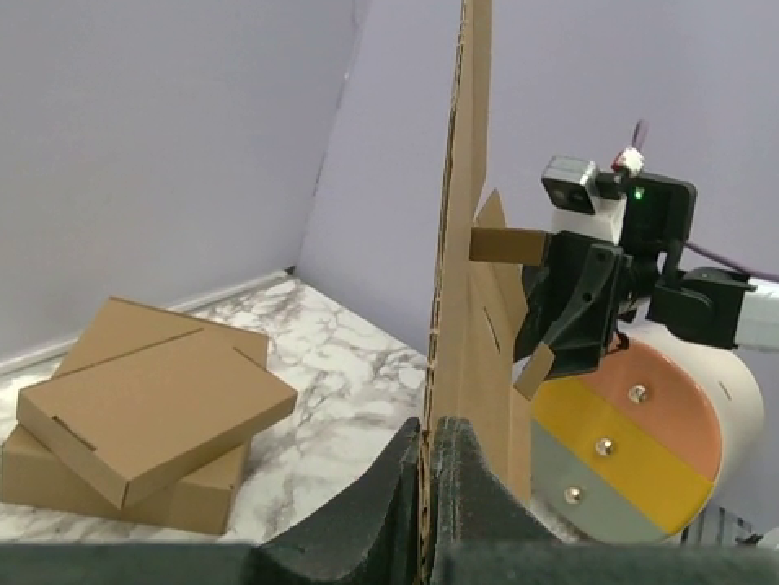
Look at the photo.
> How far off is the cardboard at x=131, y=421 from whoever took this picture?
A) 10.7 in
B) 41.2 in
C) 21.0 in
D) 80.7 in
C) 21.0 in
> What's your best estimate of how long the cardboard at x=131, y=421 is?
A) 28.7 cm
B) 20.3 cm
B) 20.3 cm
